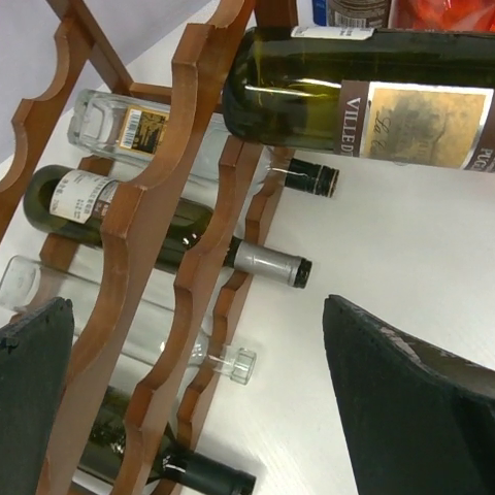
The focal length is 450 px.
Query: Loading items starting from the right side of the image, is the wine bottle at pixel (117, 123) loaded after or before the black cap at pixel (311, 177)?
Result: after
Query: Suppose a light puff of air blows the wine bottle at pixel (117, 123) slightly toward the camera's left. Do the wine bottle at pixel (117, 123) and the black cap at pixel (311, 177) end up closer together or further apart?
Result: further apart
